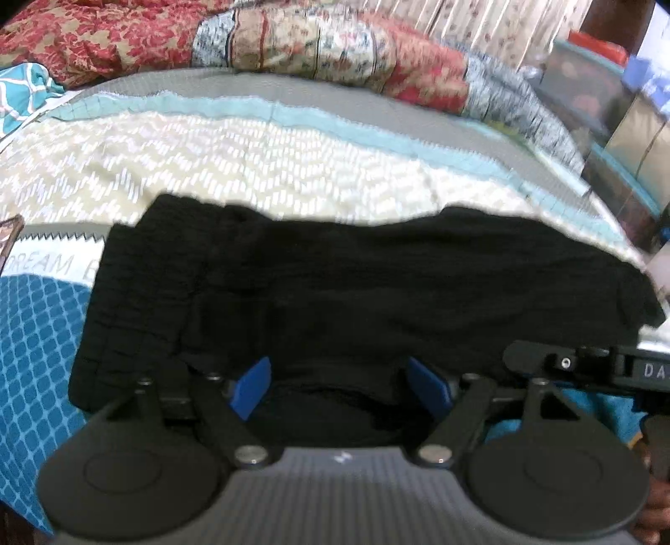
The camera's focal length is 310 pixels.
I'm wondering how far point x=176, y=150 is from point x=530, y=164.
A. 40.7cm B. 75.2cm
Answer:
B
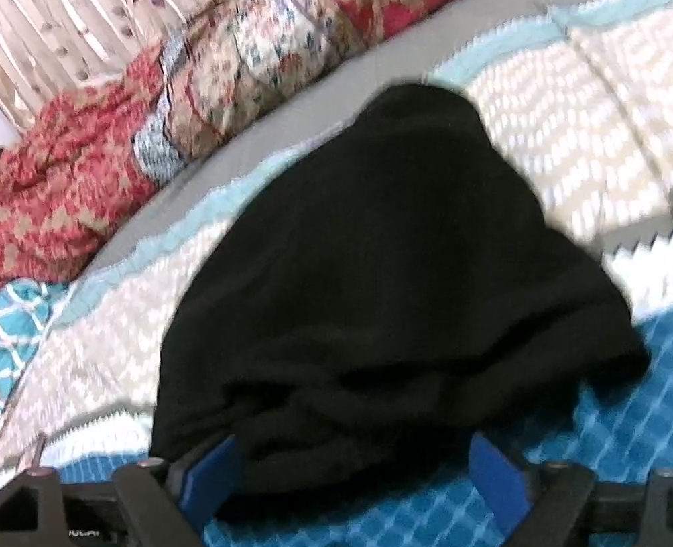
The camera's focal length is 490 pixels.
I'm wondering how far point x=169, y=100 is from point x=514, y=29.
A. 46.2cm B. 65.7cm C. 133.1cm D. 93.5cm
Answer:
B
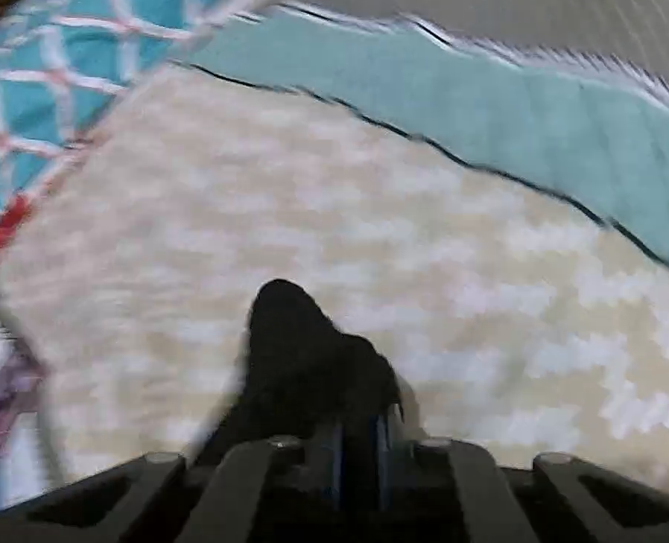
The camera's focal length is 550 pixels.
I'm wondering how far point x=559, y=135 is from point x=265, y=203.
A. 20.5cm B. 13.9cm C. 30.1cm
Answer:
A
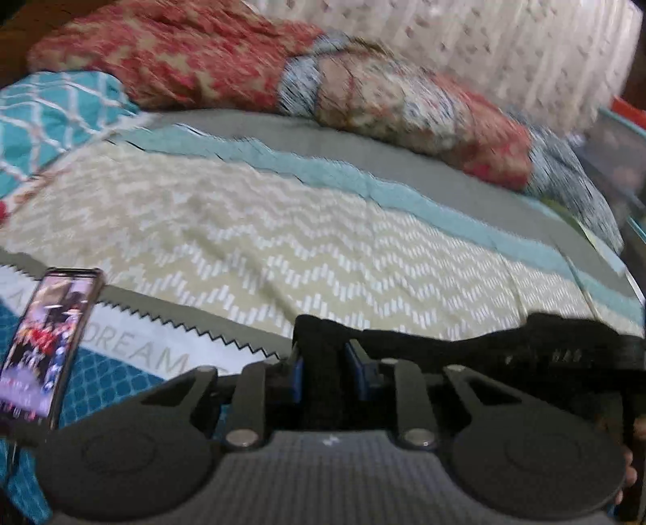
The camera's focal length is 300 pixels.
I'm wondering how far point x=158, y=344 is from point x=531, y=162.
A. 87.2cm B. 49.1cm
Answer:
A
